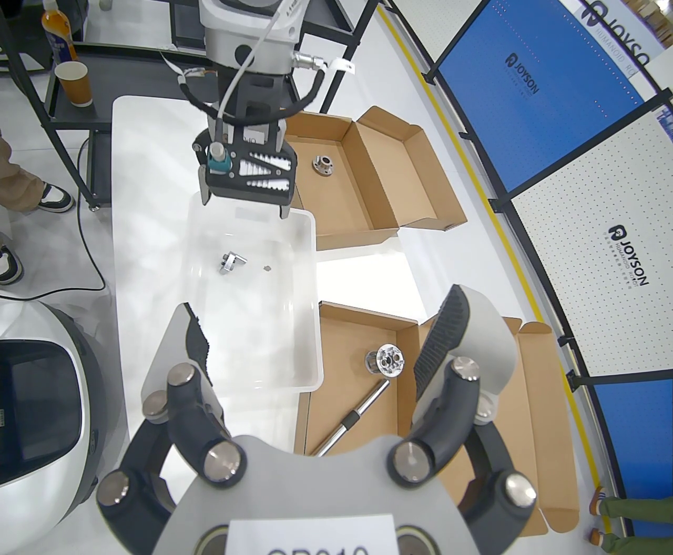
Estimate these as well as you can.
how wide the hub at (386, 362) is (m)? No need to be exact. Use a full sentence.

To fit around the hub at (386, 362), the fingers should spread 0.07 m.

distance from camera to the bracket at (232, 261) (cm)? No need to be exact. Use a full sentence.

In camera coordinates, the bracket at (232, 261) has a depth of 45 cm.

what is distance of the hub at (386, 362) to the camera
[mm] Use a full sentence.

From the viewpoint of this photo, the hub at (386, 362) is 446 mm away.

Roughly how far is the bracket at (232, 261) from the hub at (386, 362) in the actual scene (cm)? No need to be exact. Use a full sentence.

The straight-line distance between the bracket at (232, 261) and the hub at (386, 362) is 32 cm.

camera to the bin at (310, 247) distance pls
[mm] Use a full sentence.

The camera is separated from the bin at (310, 247) by 433 mm.

